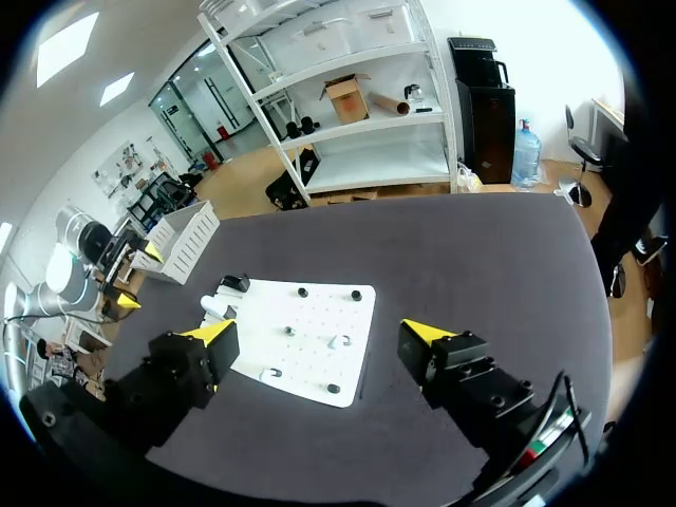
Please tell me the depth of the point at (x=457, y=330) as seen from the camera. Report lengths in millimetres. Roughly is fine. roughly 211 millimetres
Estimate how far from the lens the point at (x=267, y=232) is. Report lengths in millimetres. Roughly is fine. roughly 469 millimetres
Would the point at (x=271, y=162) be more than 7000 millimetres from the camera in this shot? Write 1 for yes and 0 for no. 0
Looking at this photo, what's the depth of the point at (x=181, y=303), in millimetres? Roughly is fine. roughly 432 millimetres
